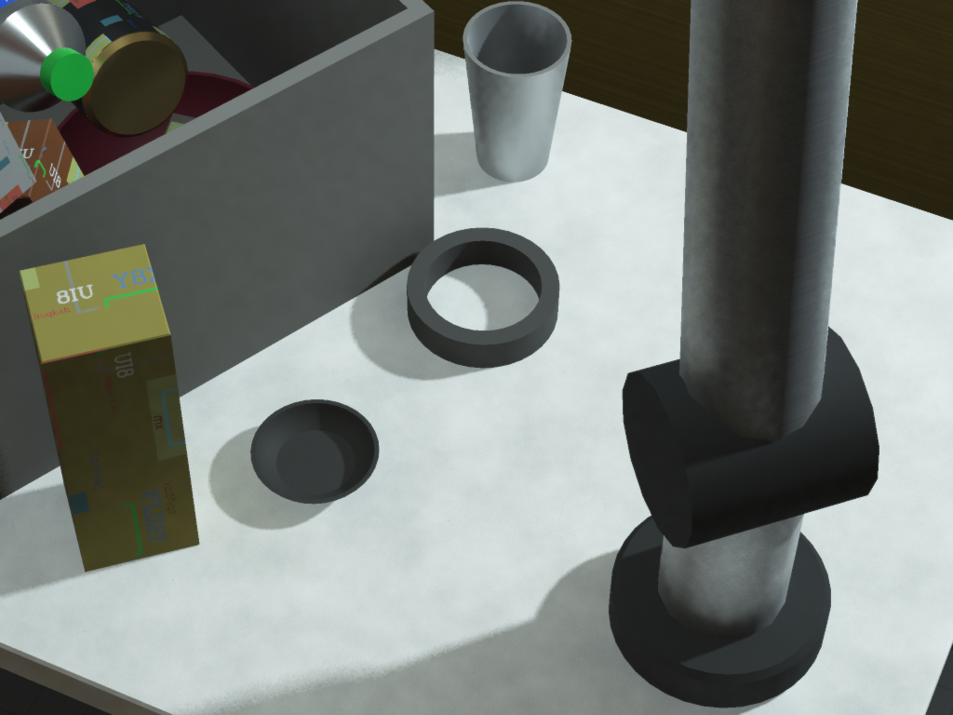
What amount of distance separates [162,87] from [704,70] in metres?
0.538

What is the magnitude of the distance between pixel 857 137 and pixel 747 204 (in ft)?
3.009

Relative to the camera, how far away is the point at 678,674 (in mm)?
1355

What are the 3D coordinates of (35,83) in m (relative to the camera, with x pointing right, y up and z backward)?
(-0.269, 0.167, -1.450)

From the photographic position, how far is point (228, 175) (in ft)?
4.573

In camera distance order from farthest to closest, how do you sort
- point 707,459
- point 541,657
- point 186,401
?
point 186,401
point 541,657
point 707,459

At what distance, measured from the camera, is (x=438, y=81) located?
1.688 m

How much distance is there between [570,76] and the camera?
209.9cm

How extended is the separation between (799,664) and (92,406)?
0.428 m

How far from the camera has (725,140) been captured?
1096 millimetres

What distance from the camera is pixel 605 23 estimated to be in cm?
203.3

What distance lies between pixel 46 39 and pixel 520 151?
33.4 cm

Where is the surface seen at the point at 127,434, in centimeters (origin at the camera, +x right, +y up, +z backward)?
(-19.6, -4.3, -133.7)

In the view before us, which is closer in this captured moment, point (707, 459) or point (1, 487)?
point (707, 459)

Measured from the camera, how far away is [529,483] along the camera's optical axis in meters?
1.473

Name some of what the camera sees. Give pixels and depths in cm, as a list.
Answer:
- box [113,404]: 131.3 cm
- bowl [315,451]: 148.1 cm

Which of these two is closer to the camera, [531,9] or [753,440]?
[753,440]

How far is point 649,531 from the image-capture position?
1.410 m
